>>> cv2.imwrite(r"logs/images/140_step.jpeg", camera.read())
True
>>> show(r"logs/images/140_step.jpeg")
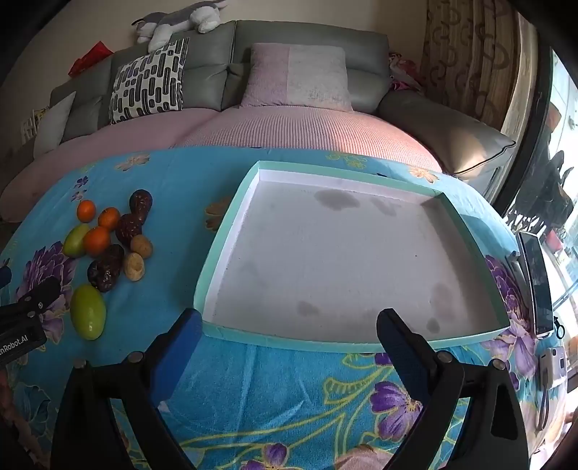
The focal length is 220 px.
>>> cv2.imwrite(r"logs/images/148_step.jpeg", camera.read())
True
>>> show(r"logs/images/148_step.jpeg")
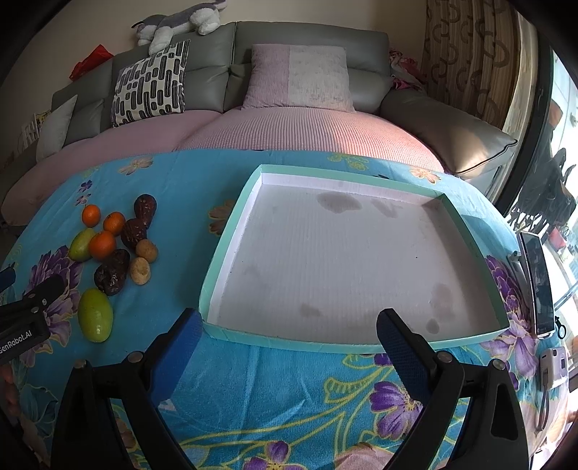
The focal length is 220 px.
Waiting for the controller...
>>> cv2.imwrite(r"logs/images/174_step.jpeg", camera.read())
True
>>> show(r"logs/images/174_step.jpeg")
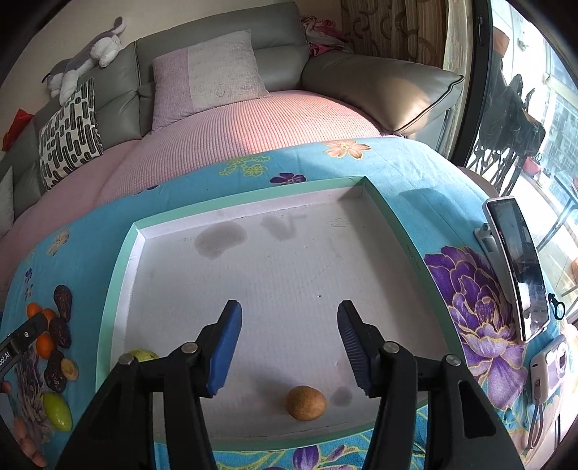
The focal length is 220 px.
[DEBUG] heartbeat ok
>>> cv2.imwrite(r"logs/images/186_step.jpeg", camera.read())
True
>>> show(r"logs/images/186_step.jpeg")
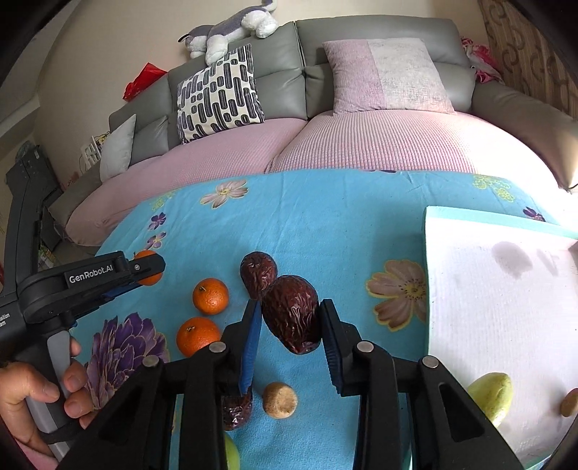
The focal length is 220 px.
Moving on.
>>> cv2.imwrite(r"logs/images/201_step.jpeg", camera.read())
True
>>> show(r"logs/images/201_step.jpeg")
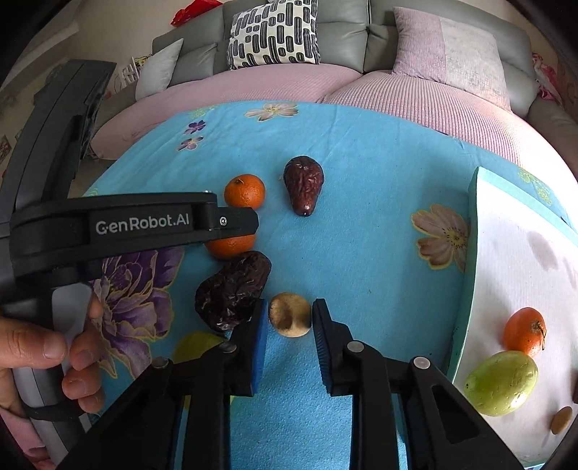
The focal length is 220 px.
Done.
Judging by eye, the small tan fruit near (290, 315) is 11.4 centimetres from the camera.
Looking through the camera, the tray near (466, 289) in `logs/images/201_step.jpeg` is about 10.3 centimetres away.
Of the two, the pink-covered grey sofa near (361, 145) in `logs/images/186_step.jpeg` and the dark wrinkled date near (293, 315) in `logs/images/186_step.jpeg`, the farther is the pink-covered grey sofa.
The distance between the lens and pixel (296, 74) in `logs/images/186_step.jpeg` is 73.0 centimetres.
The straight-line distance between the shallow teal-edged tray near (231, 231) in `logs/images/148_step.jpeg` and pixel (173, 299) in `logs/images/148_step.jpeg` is 8.7 centimetres.
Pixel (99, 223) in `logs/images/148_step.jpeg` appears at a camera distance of 24.9 centimetres.
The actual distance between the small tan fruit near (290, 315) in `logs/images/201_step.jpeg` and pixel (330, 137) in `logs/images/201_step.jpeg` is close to 21.5 centimetres.
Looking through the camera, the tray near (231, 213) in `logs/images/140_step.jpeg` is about 21.4 centimetres away.
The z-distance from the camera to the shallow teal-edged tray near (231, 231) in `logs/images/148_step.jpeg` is 21.1 centimetres.
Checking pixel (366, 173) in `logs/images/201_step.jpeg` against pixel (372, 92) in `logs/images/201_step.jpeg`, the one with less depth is pixel (366, 173) in `logs/images/201_step.jpeg`.
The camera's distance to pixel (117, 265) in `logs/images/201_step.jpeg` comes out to 17.0 centimetres.
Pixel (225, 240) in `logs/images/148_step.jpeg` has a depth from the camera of 19.9 centimetres.
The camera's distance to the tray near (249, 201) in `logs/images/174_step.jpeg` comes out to 24.3 centimetres.
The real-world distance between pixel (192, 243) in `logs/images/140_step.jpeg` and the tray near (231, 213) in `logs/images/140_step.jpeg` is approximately 5.5 centimetres.
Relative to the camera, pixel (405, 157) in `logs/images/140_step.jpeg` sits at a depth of 46.8 centimetres.
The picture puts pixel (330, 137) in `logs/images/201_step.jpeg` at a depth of 23.8 centimetres.
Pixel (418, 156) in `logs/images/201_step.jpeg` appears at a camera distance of 20.3 centimetres.
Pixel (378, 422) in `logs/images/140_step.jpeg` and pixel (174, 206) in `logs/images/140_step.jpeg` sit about 31.8 centimetres from each other.
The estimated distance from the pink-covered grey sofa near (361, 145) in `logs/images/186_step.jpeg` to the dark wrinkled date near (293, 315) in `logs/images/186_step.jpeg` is 38.8 centimetres.
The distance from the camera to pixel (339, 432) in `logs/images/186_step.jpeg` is 10.3 centimetres.
